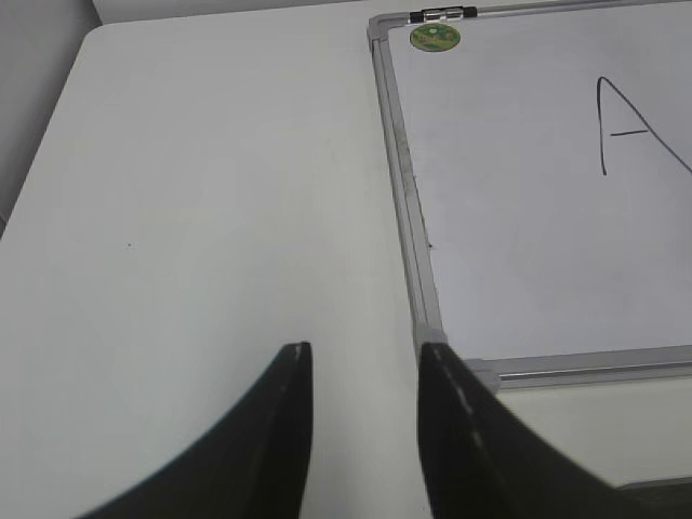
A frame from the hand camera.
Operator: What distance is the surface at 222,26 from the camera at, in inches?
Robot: 25.2 in
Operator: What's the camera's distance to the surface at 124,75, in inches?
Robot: 23.1 in
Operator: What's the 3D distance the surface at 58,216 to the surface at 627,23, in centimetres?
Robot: 61.1 cm
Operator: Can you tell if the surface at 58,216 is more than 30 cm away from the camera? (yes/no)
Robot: yes
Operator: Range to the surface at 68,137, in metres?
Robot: 0.523 m
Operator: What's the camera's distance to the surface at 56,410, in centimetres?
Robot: 34.8 cm
